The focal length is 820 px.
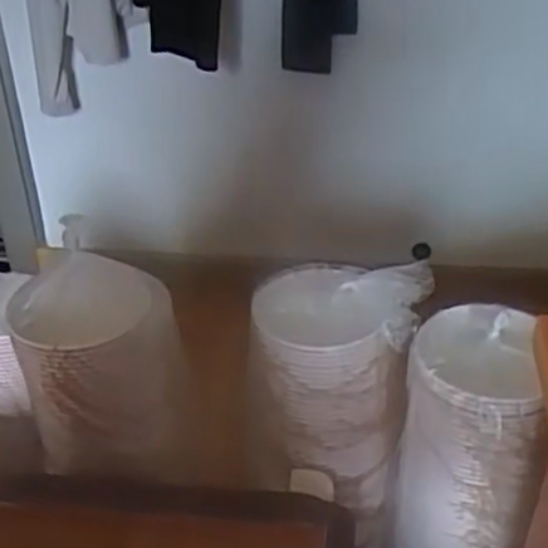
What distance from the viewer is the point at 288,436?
3.200 ft

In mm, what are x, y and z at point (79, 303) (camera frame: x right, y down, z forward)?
(-225, 35, 959)

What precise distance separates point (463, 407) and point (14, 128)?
1.42m

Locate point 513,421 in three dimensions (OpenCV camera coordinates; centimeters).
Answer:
(24.6, 15.2, 82.7)

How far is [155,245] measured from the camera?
2125 millimetres

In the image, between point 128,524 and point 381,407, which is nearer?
point 128,524

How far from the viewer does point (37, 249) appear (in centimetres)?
207.8

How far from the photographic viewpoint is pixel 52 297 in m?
0.96

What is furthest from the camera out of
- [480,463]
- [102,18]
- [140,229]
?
[140,229]

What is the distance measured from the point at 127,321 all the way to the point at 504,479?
0.46 m

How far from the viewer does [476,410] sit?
2.717 feet

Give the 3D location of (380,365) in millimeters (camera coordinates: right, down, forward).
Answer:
(125, 107, 955)

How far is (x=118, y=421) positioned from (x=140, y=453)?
5.9 cm

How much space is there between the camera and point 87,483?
0.96 metres

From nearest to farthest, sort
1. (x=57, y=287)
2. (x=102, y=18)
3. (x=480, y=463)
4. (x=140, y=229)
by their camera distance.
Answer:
(x=480, y=463) → (x=57, y=287) → (x=102, y=18) → (x=140, y=229)

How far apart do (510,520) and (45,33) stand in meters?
1.37

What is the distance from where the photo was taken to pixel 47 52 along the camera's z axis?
1793mm

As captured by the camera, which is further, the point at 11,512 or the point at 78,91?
the point at 78,91

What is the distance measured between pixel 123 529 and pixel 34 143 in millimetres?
1204

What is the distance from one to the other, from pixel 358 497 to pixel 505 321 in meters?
0.32

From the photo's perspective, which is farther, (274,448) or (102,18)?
(102,18)

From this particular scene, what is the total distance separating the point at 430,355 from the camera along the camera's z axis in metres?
0.86

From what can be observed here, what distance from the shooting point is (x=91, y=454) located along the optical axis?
994 mm
